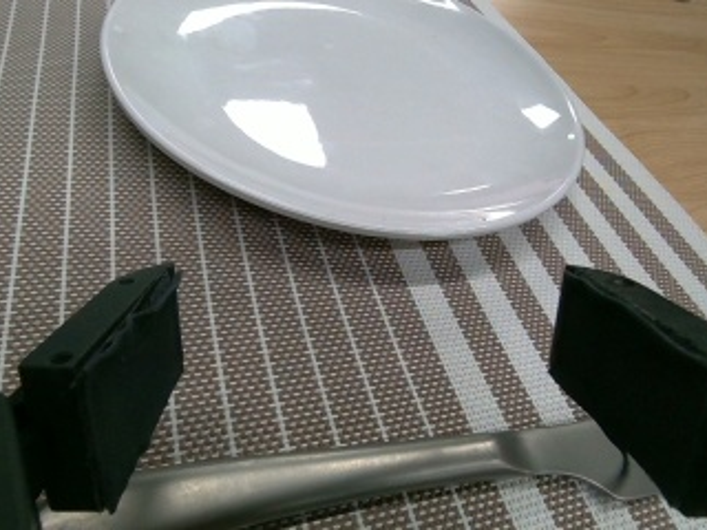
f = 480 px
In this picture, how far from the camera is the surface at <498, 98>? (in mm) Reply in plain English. In this image, the depth of the surface at <498, 98> is roughly 236 millimetres.
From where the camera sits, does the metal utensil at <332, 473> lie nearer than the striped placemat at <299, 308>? yes
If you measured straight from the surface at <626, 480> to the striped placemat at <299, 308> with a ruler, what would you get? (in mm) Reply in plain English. Measured point to point, the surface at <626, 480> and the striped placemat at <299, 308> are 100 millimetres apart.
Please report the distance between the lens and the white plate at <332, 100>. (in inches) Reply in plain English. Along the camera's viewing axis, the white plate at <332, 100> is 8.1 inches out.
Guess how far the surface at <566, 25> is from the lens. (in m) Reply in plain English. The estimated depth of the surface at <566, 25> from the camera is 0.338 metres.
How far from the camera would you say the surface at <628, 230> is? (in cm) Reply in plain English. The estimated depth of the surface at <628, 230> from the camera is 20.6 centimetres.
